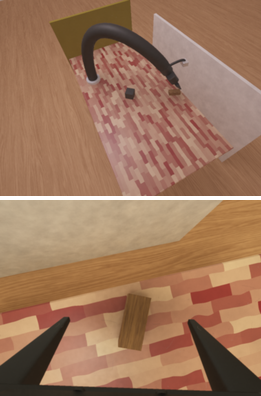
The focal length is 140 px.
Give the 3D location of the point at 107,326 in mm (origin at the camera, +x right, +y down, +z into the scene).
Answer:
(-31, 38, 196)

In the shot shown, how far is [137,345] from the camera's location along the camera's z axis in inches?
6.90

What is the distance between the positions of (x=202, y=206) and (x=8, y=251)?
683 millimetres

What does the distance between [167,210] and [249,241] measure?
72.1 cm

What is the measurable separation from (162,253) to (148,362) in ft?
2.388

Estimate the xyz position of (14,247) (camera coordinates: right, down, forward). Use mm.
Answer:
(-382, -167, 478)

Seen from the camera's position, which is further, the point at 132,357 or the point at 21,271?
the point at 21,271

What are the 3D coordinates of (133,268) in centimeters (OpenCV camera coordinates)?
(1.7, -16.8, 80.9)

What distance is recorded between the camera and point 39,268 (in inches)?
29.36

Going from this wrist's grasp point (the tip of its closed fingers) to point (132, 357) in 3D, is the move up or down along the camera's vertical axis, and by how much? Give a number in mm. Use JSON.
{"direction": "down", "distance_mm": 63}

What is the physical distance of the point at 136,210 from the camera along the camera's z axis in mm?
430

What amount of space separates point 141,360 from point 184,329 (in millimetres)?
74

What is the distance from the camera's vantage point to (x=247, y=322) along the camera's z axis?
21.5 cm

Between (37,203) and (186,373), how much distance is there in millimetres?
435

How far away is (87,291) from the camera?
0.786 meters

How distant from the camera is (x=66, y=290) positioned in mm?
777

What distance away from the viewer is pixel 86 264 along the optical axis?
785mm

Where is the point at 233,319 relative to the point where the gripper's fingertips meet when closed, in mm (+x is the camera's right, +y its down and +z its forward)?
(154, 12, 90)

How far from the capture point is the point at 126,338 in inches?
6.86

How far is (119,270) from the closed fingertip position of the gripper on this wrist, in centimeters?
70.3

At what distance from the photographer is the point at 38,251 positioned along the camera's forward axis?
549mm

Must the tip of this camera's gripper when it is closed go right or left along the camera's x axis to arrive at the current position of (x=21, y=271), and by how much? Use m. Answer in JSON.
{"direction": "left", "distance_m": 0.555}

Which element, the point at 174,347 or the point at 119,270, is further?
the point at 119,270

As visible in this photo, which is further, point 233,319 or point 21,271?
point 21,271

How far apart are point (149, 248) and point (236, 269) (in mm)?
652
